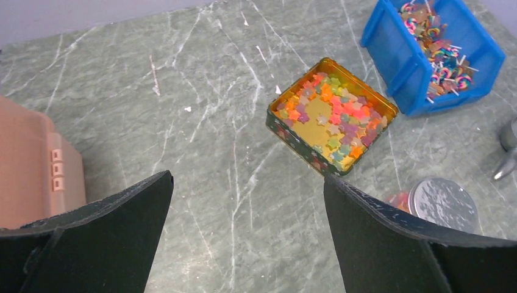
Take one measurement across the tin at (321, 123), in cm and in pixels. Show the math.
True size ≈ 18.4 cm
Edge pixels: (296, 153), (360, 79)
Apparent size = √((360 - 296)² + (153 - 79)²) = 98 px
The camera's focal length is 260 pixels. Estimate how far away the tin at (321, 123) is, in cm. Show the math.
Depth = focal length × true size / apparent size = 260 × 18.4 / 98 = 48.8 cm
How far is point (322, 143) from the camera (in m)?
0.477
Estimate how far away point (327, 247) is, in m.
0.408
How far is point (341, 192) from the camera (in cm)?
11.8
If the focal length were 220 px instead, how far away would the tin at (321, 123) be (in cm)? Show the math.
Depth = focal length × true size / apparent size = 220 × 18.4 / 98 = 41.3 cm
